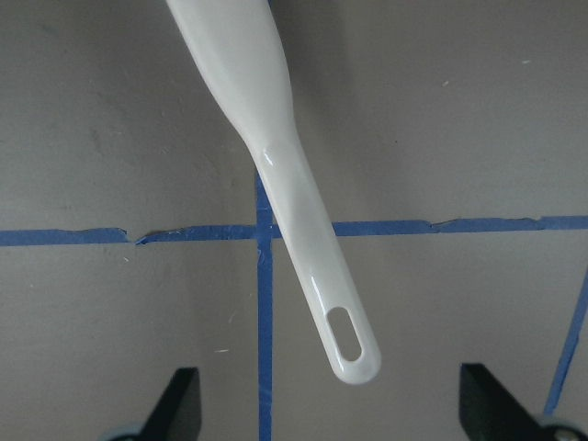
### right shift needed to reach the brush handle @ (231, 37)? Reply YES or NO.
NO.

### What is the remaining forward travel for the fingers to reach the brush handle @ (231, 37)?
0.029 metres in the pointing direction.

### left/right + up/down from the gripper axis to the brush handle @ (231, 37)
Shift 0.039 metres to the left and 0.133 metres up.

